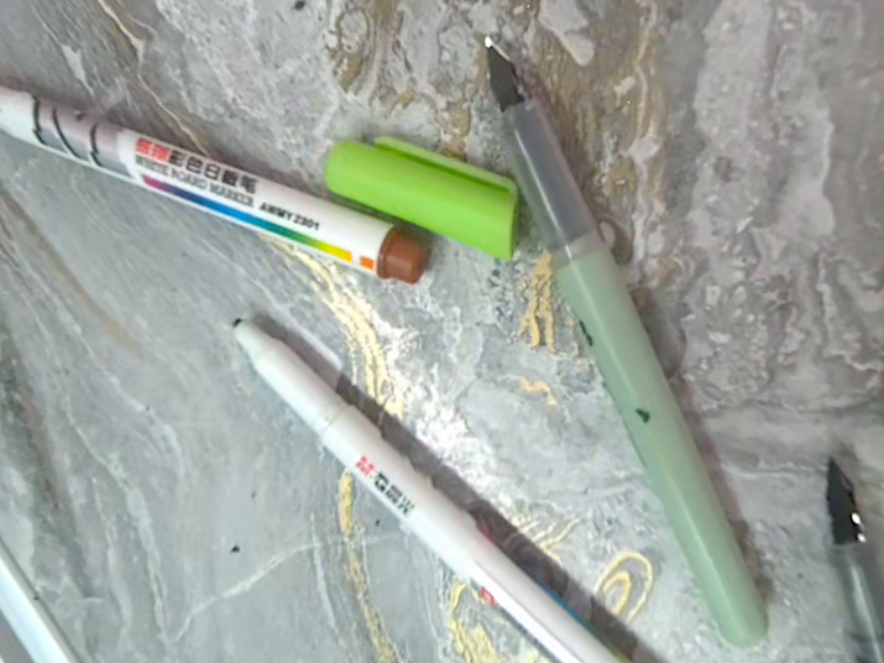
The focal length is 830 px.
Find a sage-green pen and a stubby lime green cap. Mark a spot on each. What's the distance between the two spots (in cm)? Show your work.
Sage-green pen: pixel (643, 390), depth ≈ 16.3 cm
Stubby lime green cap: pixel (420, 194), depth ≈ 16.7 cm
Offset across the image ≈ 5.7 cm
Depth offset = 16.7 - 16.3 = 0.4 cm
Distance = √(offset across the image² + depth offset²) = √(5.7² + 0.4²) = 5.7 cm
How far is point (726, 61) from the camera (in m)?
0.163
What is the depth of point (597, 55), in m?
0.168
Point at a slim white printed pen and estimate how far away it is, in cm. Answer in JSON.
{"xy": [464, 544], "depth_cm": 17.4}
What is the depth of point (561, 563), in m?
0.180
